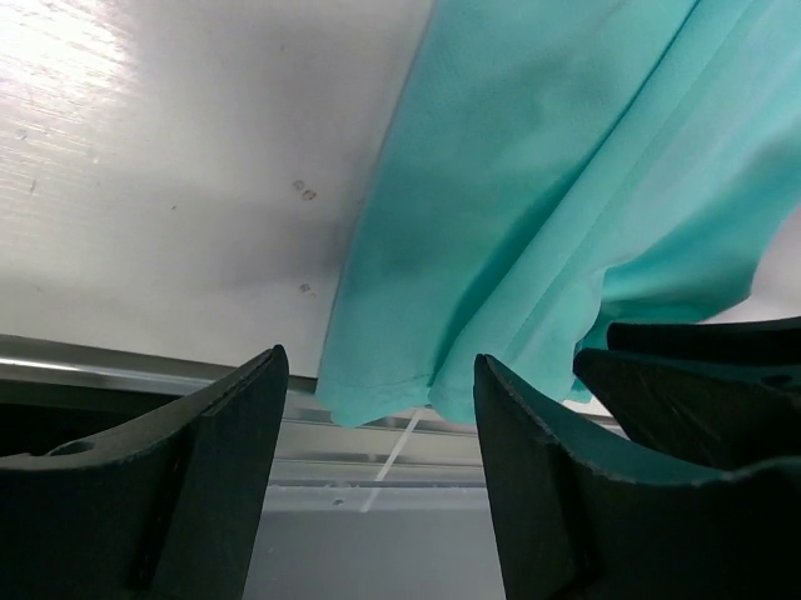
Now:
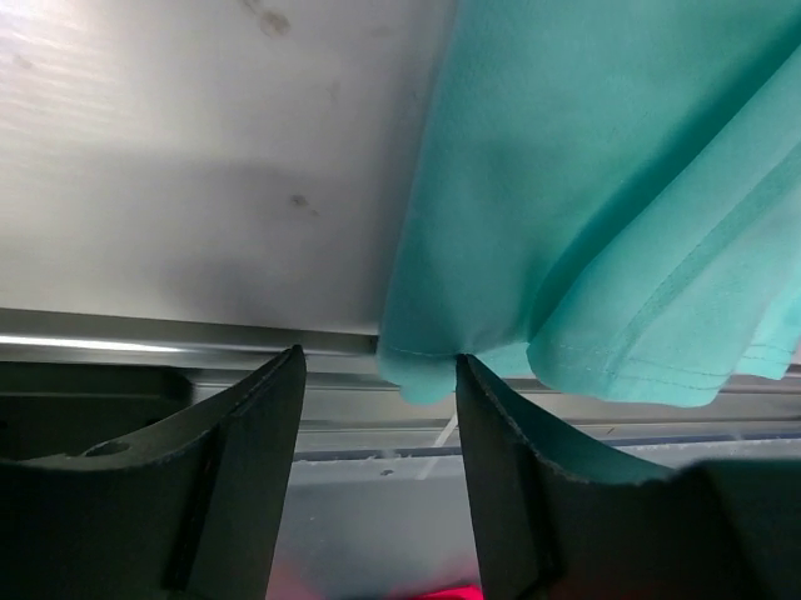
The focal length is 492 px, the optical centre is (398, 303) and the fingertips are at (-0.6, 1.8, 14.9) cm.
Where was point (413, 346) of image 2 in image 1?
[348, 381]
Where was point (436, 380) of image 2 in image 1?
[365, 412]
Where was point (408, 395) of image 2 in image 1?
[347, 425]
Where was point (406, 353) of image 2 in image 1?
[342, 387]
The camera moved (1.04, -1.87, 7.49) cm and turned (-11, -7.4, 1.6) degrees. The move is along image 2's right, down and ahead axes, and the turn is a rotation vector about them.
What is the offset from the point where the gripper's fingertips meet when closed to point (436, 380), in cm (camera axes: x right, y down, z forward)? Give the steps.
Same point in image 1: (365, 412)
Lens distortion: small
With the camera's turn undone = (365, 412) rotated by (11, 7.4, -1.6) degrees = (431, 316)
Shift in y = 316 - 380 = -64 px
Pixels from centre = 316 - 303 = 13 px
Depth = (focal length * move down - pixels from centre * move ahead) / shift = (492 * (-1.87) - 13 * 7.49) / (-64) = (-920.04 - 97.37) / (-64) = -1017.41 / (-64) = 15.9 cm
Right of the camera = (x - centre x) * depth / focal length = (436 - 398) * 15.9 / 492 = 1.2 cm
Down from the camera = (y - centre y) * depth / focal length = (380 - 303) * 15.9 / 492 = 2.5 cm
From the fingertips = (right, down, depth) - fingertips = (1.2, 2.5, 15.9) - (-0.6, 1.8, 14.9) = (1.8, 0.7, 1.0) cm
Between the fingers? maybe
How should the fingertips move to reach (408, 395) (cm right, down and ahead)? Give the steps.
Same point in image 1: (347, 425)
Lens distortion: small
With the camera's turn undone = (347, 425) rotated by (11, 7.4, -1.6) degrees = (413, 328)
Shift in y = 328 - 395 = -67 px
Pixels from centre = 328 - 303 = 25 px
Depth = (focal length * move down - pixels from centre * move ahead) / shift = (492 * (-1.87) - 25 * 7.49) / (-67) = (-920.04 - 187.25) / (-67) = -1107.29 / (-67) = 16.5 cm
Right of the camera = (x - centre x) * depth / focal length = (408 - 398) * 16.5 / 492 = 0.3 cm
Down from the camera = (y - centre y) * depth / focal length = (395 - 303) * 16.5 / 492 = 3.1 cm
From the fingertips = (right, down, depth) - fingertips = (0.3, 3.1, 16.5) - (-0.6, 1.8, 14.9) = (0.9, 1.3, 1.6) cm
Between the fingers? no
